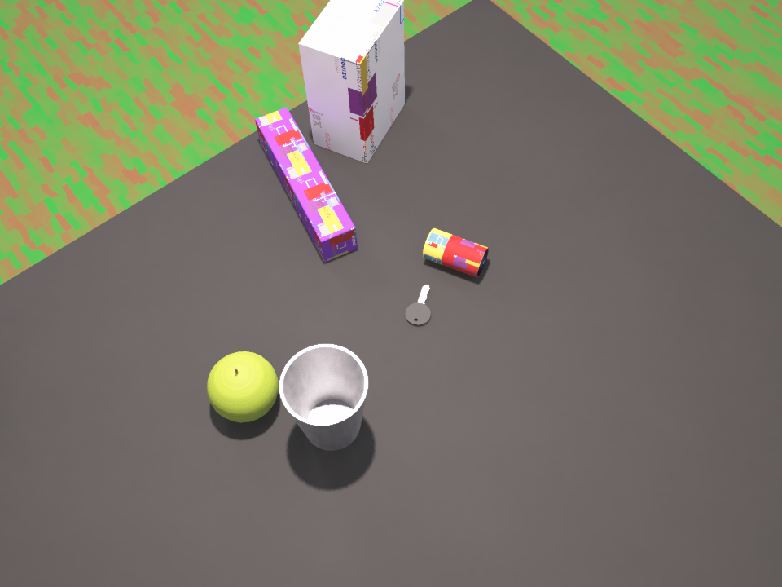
- how far away is the battery at pixel column 455, row 253 from the cup at pixel column 326, row 394
- It comes to 196 millimetres.
- Of the box at pixel column 306, row 185 and the point at column 299, row 96, which is a longer way from the camera?
- The point at column 299, row 96, I'd say.
- quick q: the battery at pixel column 455, row 253 under 1100 millimetres from the cam? Write 1 for yes and 0 for no.
- 1
- Where along the depth axis is the point at column 695, row 475, counting from the camera?
- Its depth is about 790 millimetres.
- distance from camera to the cup at pixel column 326, row 394?
- That's 823 millimetres.
- am i right that the point at column 349, row 374 is further from camera than the point at column 470, row 45
Write 1 for yes and 0 for no.
- 0
- From the viewpoint of this shot, is the point at column 326, row 423 under 300 millimetres away? Write 1 for yes and 0 for no.
- 0
